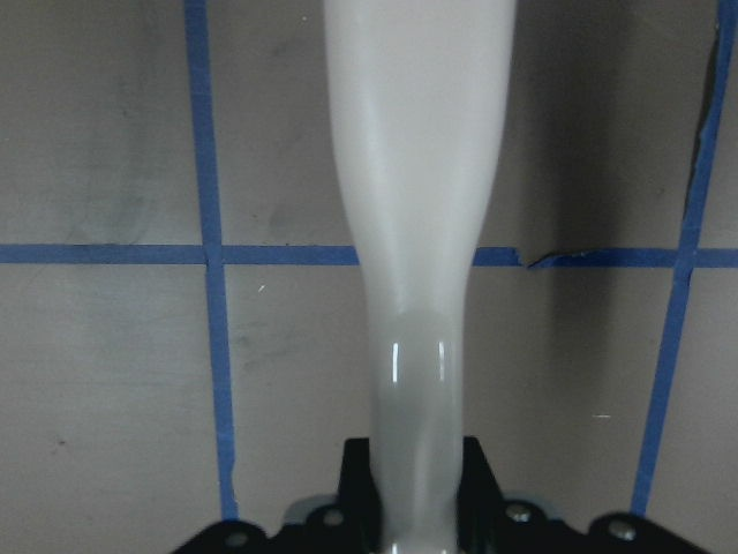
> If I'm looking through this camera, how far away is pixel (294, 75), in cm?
24.4 centimeters or so.
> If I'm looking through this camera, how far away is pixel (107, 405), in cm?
29.3 centimeters or so.
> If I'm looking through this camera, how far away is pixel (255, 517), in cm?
31.4 centimeters or so.
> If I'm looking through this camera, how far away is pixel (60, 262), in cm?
27.0 centimeters or so.
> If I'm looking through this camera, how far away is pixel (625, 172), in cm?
25.6 centimeters or so.
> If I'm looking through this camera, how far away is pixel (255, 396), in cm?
29.1 centimeters or so.
